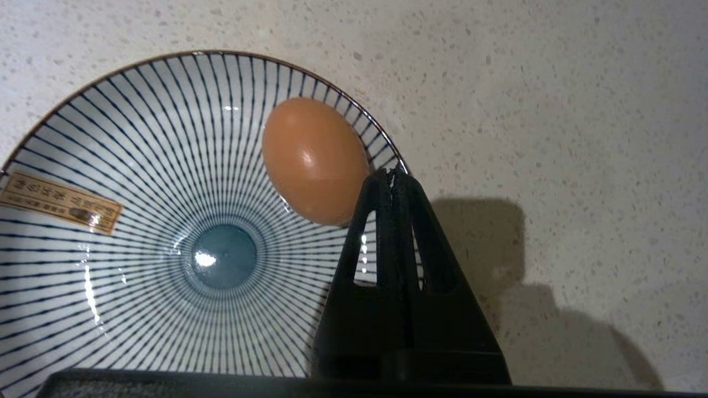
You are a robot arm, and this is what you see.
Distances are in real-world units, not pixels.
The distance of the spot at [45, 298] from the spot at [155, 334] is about 1.9 in.
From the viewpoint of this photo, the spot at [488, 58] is 8.3 in away.
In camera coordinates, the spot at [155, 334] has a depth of 6.4 in.
